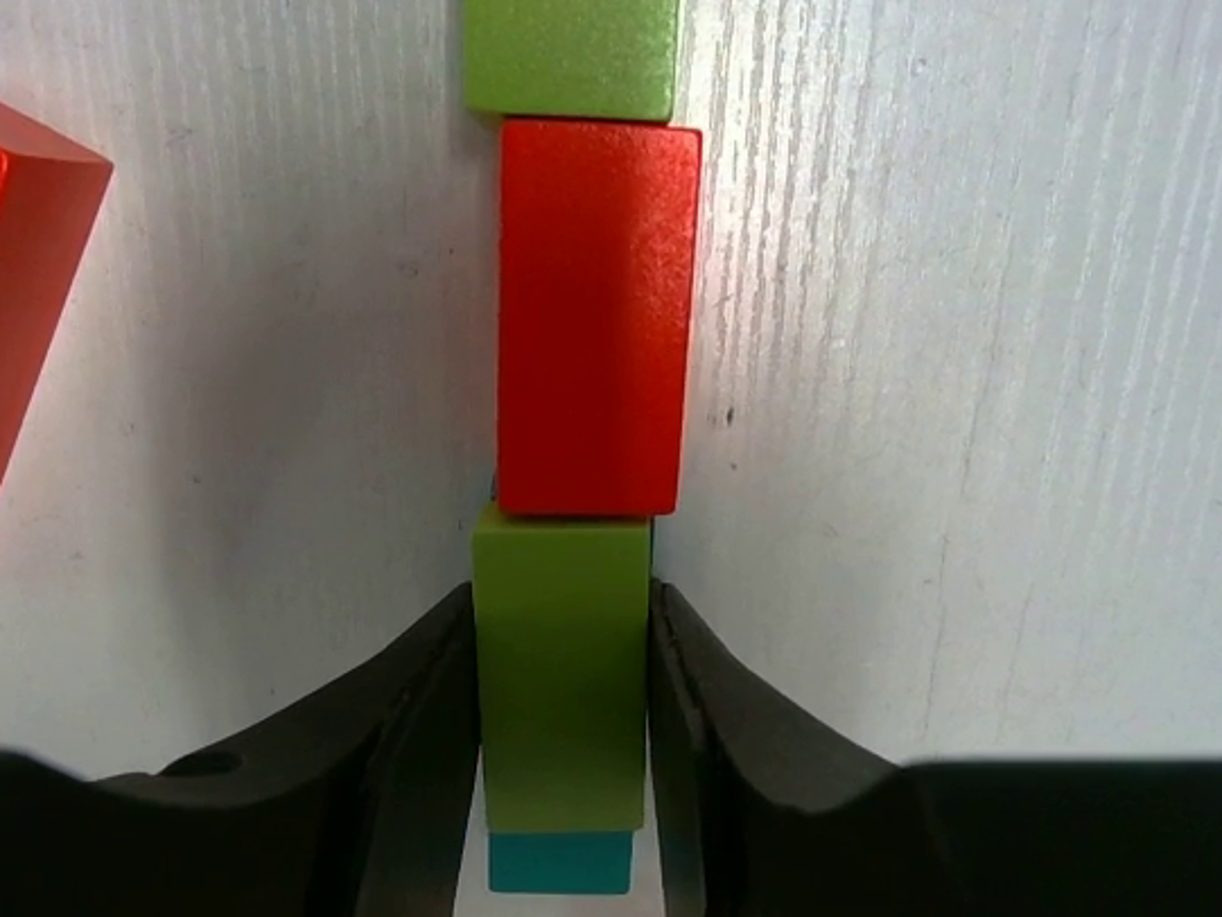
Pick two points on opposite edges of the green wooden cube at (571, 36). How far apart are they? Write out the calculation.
True span: about 2.4 cm
Edge pixels: (466, 36), (676, 36)
Span in the image = 676 - 466 = 210 px
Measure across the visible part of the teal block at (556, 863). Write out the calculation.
True span: about 2.4 cm
Edge pixels: (489, 863), (631, 863)
Span in the image = 631 - 489 = 142 px
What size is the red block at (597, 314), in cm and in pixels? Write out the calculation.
True span: about 4.9 cm
Edge pixels: (593, 513), (602, 124)
Span in the image = sqrt((602 - 593)^2 + (513 - 124)^2) = 389 px
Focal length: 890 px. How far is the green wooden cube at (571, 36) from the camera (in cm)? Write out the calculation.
Distance from the camera = focal length * true span / span in the image = 890 * 2.4 / 210 = 10.2 cm
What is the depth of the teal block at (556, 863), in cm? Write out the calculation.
Distance from the camera = focal length * true span / span in the image = 890 * 2.4 / 142 = 15.0 cm
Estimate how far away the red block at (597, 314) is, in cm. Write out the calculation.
Distance from the camera = focal length * true span / span in the image = 890 * 4.9 / 389 = 11.2 cm
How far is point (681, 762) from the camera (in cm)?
9.1
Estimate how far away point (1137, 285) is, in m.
0.14
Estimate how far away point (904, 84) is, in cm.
12.7
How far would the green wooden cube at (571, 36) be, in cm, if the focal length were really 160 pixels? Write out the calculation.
Distance from the camera = focal length * true span / span in the image = 160 * 2.4 / 210 = 1.8 cm
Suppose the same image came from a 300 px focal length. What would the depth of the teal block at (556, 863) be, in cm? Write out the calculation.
Distance from the camera = focal length * true span / span in the image = 300 * 2.4 / 142 = 5.1 cm
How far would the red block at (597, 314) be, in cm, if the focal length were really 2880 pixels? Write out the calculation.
Distance from the camera = focal length * true span / span in the image = 2880 * 4.9 / 389 = 36.3 cm
